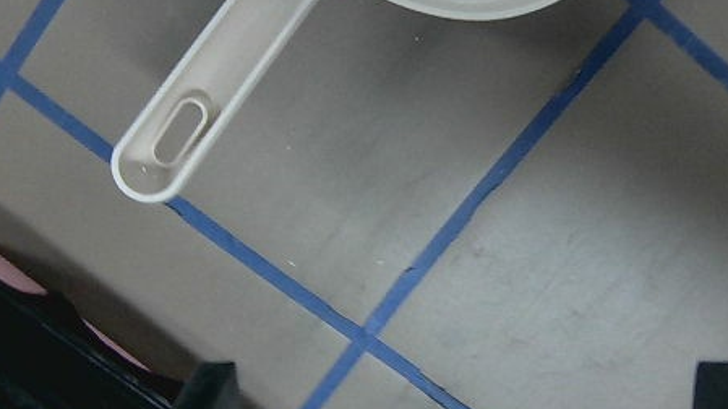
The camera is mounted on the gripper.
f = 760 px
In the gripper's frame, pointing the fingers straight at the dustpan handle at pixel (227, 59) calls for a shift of 9.3 cm left and 5.7 cm up.
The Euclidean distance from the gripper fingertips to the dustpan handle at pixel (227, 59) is 20.5 cm.
